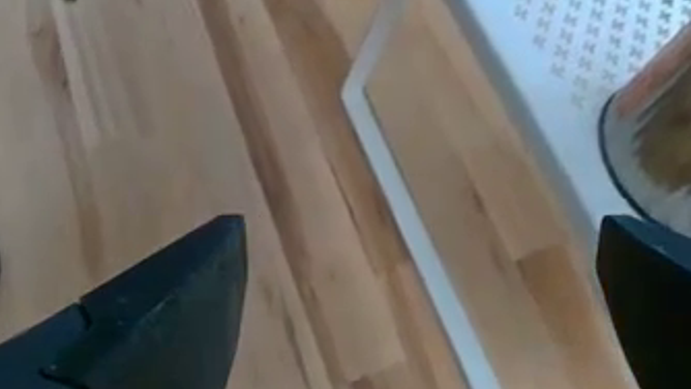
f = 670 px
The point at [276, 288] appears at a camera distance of 37.1 cm.
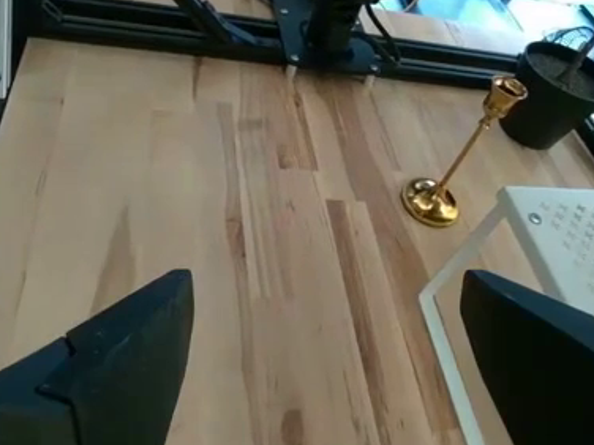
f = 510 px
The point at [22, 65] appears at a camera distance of 53.7 cm.
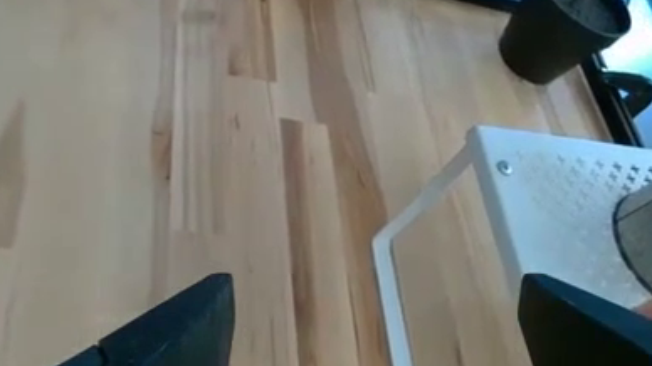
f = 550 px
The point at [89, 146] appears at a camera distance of 39.7 cm.
